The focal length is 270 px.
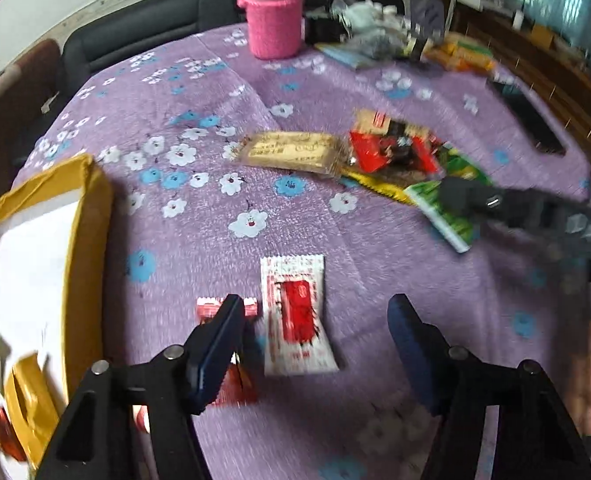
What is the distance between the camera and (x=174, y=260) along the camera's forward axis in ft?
0.571

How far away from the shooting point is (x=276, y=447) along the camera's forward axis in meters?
0.114

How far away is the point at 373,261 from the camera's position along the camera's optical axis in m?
0.169

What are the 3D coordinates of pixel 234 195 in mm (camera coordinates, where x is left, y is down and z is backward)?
(46, -33, -200)

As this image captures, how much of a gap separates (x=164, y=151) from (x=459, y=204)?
0.234 meters

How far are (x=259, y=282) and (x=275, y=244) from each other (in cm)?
2.8

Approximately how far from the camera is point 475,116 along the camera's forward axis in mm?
250

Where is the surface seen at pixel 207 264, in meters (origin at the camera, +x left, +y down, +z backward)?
(0.058, 0.017, -0.172)

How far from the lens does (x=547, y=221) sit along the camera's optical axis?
6.2cm

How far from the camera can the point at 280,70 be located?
12.20 inches

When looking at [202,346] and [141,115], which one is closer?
[202,346]

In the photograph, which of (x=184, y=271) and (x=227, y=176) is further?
(x=227, y=176)

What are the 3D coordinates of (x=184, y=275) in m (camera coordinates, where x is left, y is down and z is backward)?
(0.074, 0.024, -0.169)

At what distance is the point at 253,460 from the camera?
11.0 centimetres

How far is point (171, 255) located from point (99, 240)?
59 mm

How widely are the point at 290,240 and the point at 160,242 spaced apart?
96mm

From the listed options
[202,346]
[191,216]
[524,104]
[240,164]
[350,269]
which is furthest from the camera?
[524,104]

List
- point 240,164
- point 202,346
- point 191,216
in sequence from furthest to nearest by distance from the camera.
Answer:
point 240,164 > point 191,216 > point 202,346

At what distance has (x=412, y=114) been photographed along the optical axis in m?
0.247

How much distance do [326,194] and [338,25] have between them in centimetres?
34.0

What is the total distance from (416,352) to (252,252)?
0.405 ft

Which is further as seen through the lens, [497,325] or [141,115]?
[141,115]

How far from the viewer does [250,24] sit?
285mm
